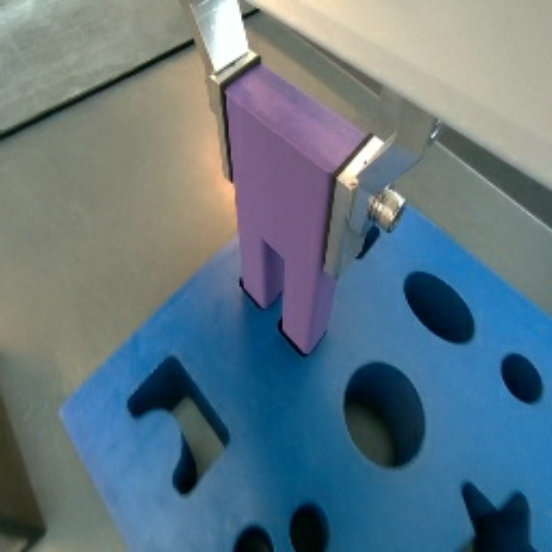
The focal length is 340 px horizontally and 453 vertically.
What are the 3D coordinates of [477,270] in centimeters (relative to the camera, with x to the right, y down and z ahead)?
(13.6, -0.3, 21.8)

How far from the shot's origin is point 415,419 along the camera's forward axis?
7.31 inches

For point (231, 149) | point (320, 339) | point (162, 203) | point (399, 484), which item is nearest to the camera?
point (231, 149)

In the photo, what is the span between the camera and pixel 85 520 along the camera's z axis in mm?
193

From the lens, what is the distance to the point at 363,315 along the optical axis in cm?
20.2

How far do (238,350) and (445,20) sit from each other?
0.498 ft

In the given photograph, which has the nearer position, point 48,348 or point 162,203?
point 48,348

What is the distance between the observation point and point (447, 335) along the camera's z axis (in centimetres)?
22.6

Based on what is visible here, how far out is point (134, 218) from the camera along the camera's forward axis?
0.973 ft

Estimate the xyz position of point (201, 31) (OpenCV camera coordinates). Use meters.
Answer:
(-0.024, -0.066, 0.119)

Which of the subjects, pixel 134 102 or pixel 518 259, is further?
pixel 134 102

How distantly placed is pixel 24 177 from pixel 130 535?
0.286m

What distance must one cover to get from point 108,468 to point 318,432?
0.103m

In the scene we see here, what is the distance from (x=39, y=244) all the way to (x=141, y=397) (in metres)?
0.172

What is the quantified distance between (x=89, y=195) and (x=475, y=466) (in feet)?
1.080

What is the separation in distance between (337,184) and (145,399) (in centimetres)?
14.3

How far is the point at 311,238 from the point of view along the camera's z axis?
0.421 feet

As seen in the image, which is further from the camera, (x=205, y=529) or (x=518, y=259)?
(x=518, y=259)

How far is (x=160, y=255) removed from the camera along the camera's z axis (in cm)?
28.0

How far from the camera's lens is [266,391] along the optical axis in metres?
0.179

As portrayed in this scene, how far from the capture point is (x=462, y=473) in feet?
0.537

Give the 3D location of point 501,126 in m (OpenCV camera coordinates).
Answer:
(0.045, -0.022, 0.065)

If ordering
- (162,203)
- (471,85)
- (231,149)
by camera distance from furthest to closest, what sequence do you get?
1. (162,203)
2. (231,149)
3. (471,85)
